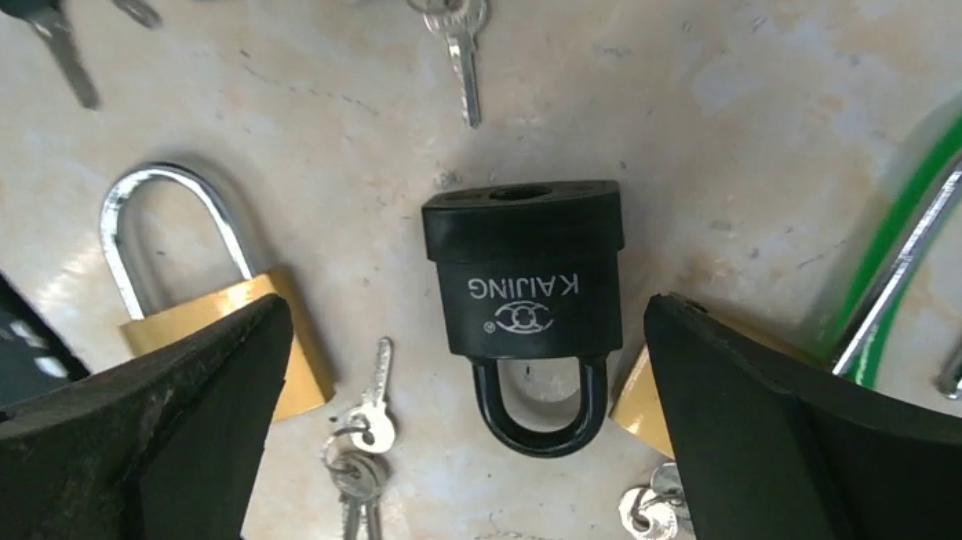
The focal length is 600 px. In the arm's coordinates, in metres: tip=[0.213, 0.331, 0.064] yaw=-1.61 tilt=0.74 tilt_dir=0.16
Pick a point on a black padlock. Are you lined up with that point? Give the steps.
Black padlock: at (525, 240)
Spot straight below the gripper: (486, 285)
Error right in the picture: about 0.010 m
Error up in the picture: about 0.013 m
Picture right, in the arm's axes = (cos(yaw), sin(yaw)) = (cos(-1.61), sin(-1.61)) = (-0.039, -0.999)
Picture up, in the arm's axes = (-sin(yaw), cos(yaw)) = (0.999, -0.039)
Move = error right * picture right + error up * picture up = 0.010 * (-0.039, -0.999) + 0.013 * (0.999, -0.039) = (0.013, -0.010) m
Target = tip + move = (0.213, 0.331) + (0.013, -0.010) = (0.226, 0.321) m
Distance to move = sqrt(0.013^2 + (-0.010)^2) = 0.016 m
Lined up (within 0.02 m)? 0.016 < 0.02, so yes
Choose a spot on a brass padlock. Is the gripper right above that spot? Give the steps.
Brass padlock: at (153, 329)
Spot straight below the gripper: (486, 285)
Error right in the picture: about -0.121 m
Error up in the picture: about -0.026 m
Picture right, in the arm's axes = (cos(yaw), sin(yaw)) = (cos(-1.61), sin(-1.61)) = (-0.039, -0.999)
Picture up, in the arm's axes = (-sin(yaw), cos(yaw)) = (0.999, -0.039)
Move = error right * picture right + error up * picture up = -0.121 * (-0.039, -0.999) + (-0.026) * (0.999, -0.039) = (-0.021, 0.122) m
Target = tip + move = (0.213, 0.331) + (-0.021, 0.122) = (0.192, 0.453) m
Distance to move = sqrt((-0.021)^2 + 0.122^2) = 0.124 m
Lined up (within 0.02 m)? 0.124 >= 0.02, so no
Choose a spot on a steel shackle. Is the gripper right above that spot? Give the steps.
Steel shackle: at (177, 174)
Spot straight below the gripper: (486, 285)
Error right in the picture: about -0.109 m
Error up in the picture: about 0.029 m
Picture right, in the arm's axes = (cos(yaw), sin(yaw)) = (cos(-1.61), sin(-1.61)) = (-0.039, -0.999)
Picture up, in the arm's axes = (-sin(yaw), cos(yaw)) = (0.999, -0.039)
Move = error right * picture right + error up * picture up = -0.109 * (-0.039, -0.999) + 0.029 * (0.999, -0.039) = (0.033, 0.108) m
Target = tip + move = (0.213, 0.331) + (0.033, 0.108) = (0.246, 0.439) m
Distance to move = sqrt(0.033^2 + 0.108^2) = 0.113 m
Lined up (within 0.02 m)? 0.113 >= 0.02, so no
